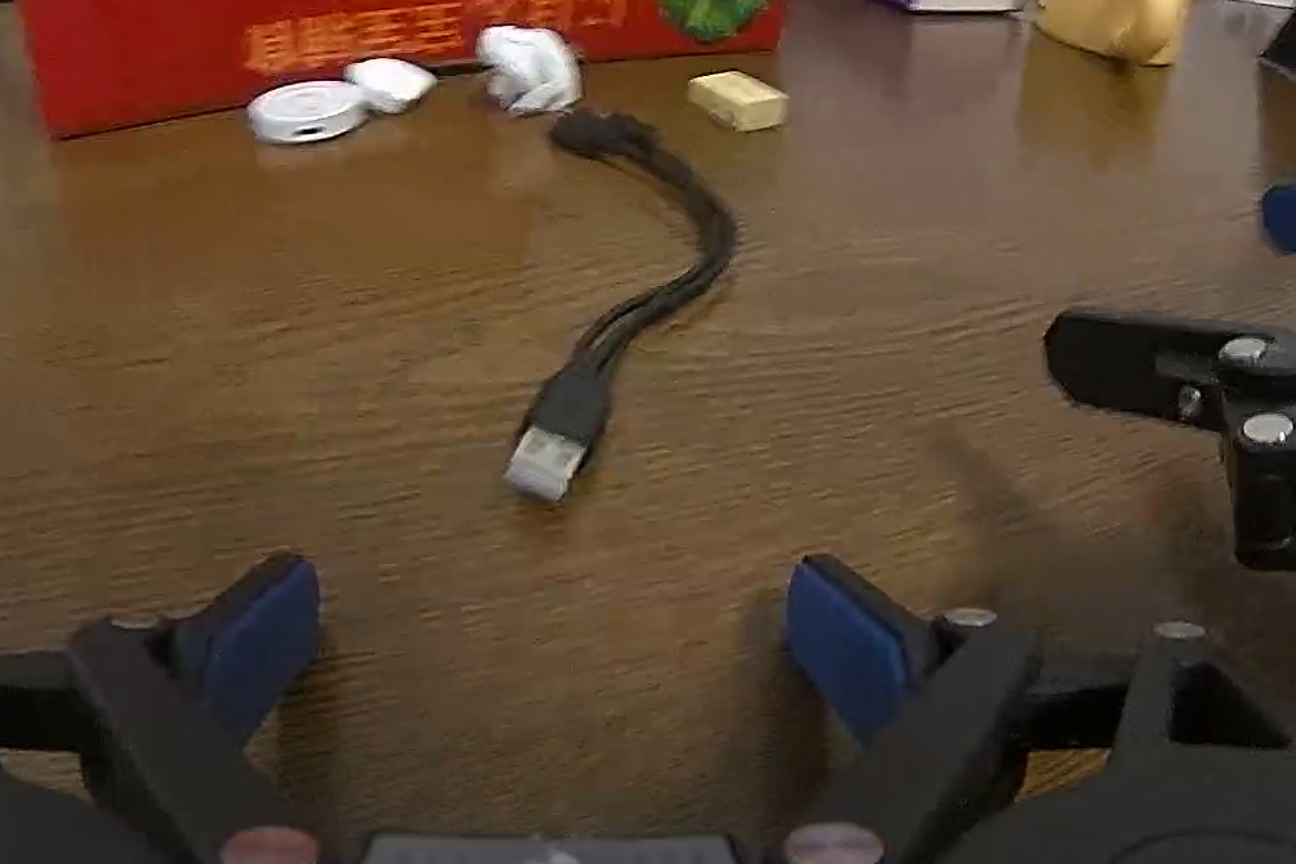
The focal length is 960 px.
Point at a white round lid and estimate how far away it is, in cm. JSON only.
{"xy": [295, 113], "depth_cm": 32.6}
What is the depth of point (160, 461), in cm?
19.3
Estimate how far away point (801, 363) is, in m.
0.225
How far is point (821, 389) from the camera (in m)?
0.216
